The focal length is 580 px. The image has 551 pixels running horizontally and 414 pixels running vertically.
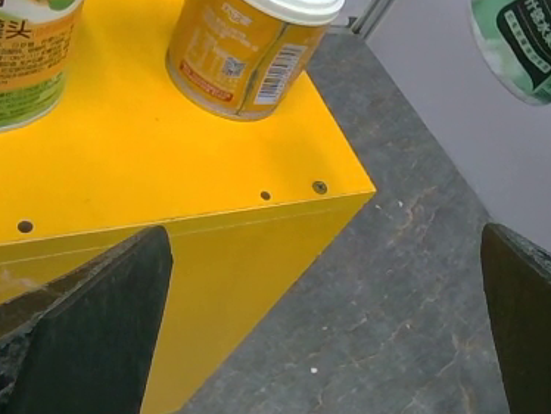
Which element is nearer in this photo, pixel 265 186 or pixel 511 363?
pixel 511 363

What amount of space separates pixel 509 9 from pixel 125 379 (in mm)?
196

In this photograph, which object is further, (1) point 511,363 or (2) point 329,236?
(2) point 329,236

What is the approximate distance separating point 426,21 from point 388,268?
0.518m

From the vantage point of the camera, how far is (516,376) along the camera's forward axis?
0.117 m

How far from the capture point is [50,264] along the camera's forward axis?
8.89 inches

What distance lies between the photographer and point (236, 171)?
269 millimetres

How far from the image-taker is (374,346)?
68.5cm

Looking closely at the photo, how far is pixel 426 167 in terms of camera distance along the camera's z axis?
94.6 cm

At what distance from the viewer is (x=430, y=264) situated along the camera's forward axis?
812 mm

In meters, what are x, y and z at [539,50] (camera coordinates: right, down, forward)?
(0.106, -0.063, 0.218)

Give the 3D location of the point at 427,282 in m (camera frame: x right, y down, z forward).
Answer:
(0.211, 0.104, 0.788)

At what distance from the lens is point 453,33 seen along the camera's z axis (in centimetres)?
99.0

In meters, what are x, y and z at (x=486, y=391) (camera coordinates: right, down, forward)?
(0.266, 0.232, 0.717)

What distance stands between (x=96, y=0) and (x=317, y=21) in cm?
12.3

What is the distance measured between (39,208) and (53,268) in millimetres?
25

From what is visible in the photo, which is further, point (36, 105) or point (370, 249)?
point (370, 249)

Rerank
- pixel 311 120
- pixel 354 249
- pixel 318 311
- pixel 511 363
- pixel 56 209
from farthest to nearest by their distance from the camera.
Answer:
1. pixel 354 249
2. pixel 318 311
3. pixel 311 120
4. pixel 56 209
5. pixel 511 363

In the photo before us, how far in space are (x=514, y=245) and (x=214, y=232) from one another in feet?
0.539

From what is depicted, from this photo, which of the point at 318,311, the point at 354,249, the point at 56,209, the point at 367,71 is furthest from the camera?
the point at 367,71

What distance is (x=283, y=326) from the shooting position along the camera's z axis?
65.1 cm

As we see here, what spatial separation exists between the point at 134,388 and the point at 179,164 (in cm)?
14.2

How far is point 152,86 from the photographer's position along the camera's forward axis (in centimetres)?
27.8
